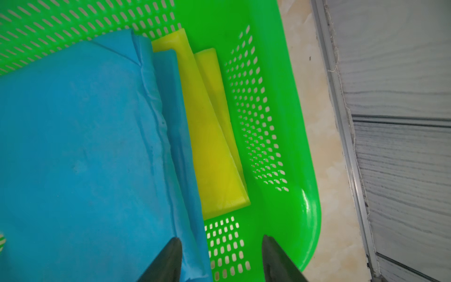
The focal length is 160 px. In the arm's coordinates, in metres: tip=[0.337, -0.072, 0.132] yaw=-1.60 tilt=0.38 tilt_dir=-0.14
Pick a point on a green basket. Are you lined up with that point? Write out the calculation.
Green basket: at (238, 26)
Where the gripper would land: (220, 189)
Offset right in the picture ≈ 0.012 m
Offset up in the picture ≈ 0.137 m
Picture right, in the arm's axes = (cos(yaw), sin(yaw)) = (cos(-1.60), sin(-1.60)) = (-0.029, -1.000)
Picture up, in the arm's axes = (-sin(yaw), cos(yaw)) = (1.000, -0.029)
Move = offset right · picture right + offset up · picture up = 0.012 · (-0.029, -1.000) + 0.137 · (1.000, -0.029) = (0.137, -0.016) m
Target = tip + move = (0.337, -0.072) + (0.137, -0.016) = (0.474, -0.088) m
Distance to move = √(0.137² + (-0.016)²) = 0.138 m
Lined up (within 0.02 m)? 0.138 ≥ 0.02, so no
